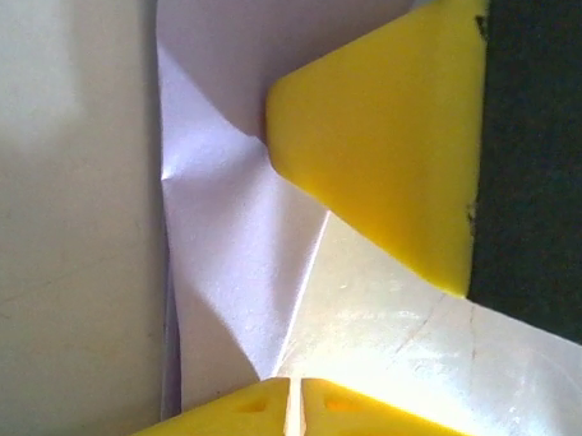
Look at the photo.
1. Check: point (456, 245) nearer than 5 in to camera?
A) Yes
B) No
A) Yes
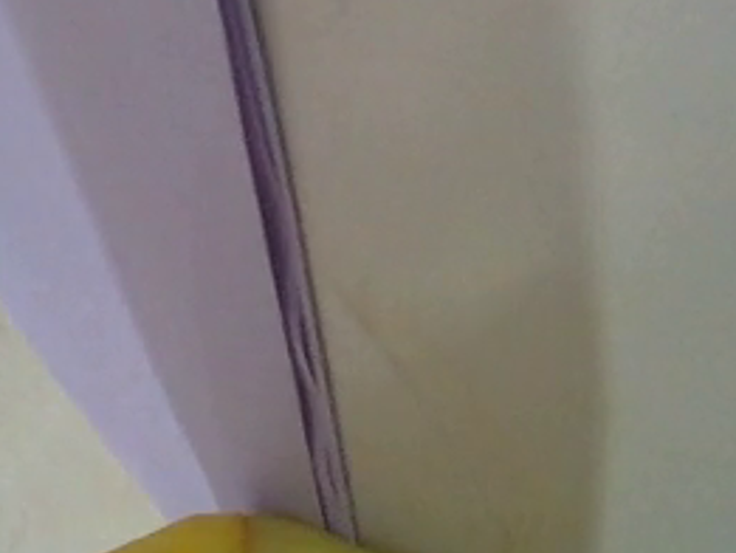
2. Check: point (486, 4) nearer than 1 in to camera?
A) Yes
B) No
B) No
